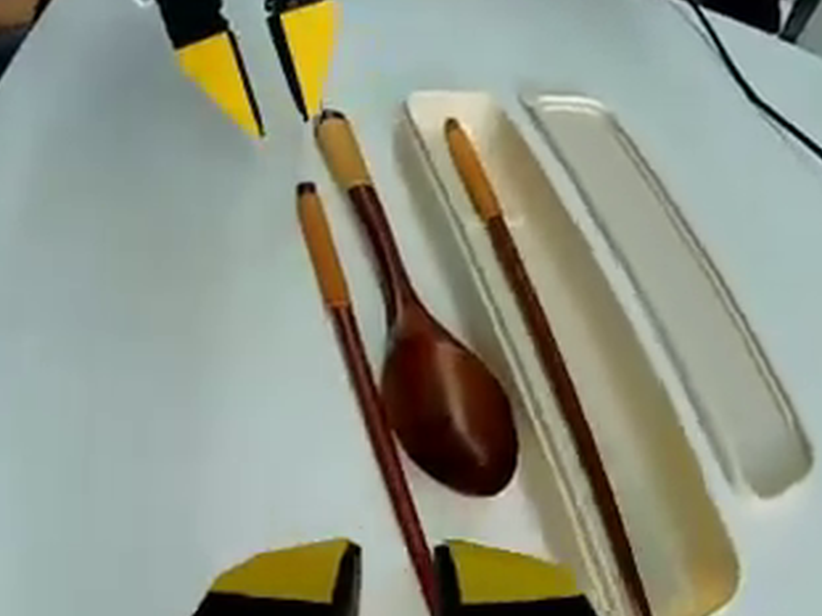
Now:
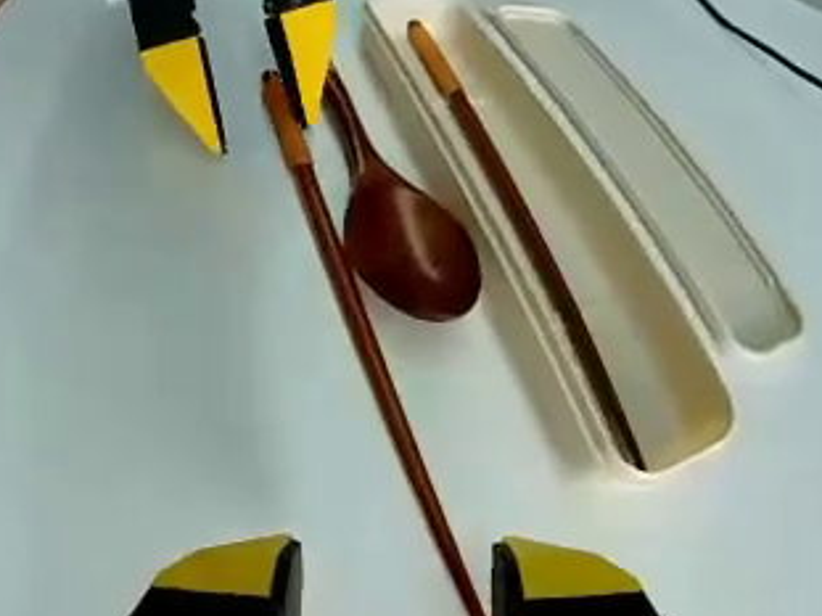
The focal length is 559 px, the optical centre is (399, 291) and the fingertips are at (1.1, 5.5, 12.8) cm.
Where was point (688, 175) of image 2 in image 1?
[718, 299]
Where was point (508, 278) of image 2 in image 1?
[541, 442]
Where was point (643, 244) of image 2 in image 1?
[668, 388]
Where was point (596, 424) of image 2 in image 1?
[611, 590]
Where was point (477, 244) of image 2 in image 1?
[513, 404]
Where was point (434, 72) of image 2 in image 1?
[472, 187]
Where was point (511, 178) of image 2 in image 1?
[547, 321]
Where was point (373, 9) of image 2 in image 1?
[411, 108]
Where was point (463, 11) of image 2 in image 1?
[503, 110]
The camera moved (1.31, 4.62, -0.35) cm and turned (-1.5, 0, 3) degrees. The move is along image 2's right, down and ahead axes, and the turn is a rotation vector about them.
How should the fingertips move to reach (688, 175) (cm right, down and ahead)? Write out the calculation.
Match in image 1: (718, 299)
Lens distortion: too large to triangulate
Depth by eye ≈ 24.2 cm
Right of the camera ≈ 14.1 cm
Down from the camera ≈ -5.6 cm
Offset = (right, down, depth) - fingertips = (14.1, -5.6, 24.2) - (1.1, 5.5, 12.8) = (13.0, -11.1, 11.4) cm
Between the fingers? no
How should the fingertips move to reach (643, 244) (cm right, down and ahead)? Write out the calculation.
Match in image 1: (668, 388)
Lens distortion: too large to triangulate
Depth by eye ≈ 17.8 cm
Right of the camera ≈ 8.4 cm
Down from the camera ≈ -1.6 cm
Offset = (right, down, depth) - fingertips = (8.4, -1.6, 17.8) - (1.1, 5.5, 12.8) = (7.3, -7.1, 5.0) cm
Between the fingers? no
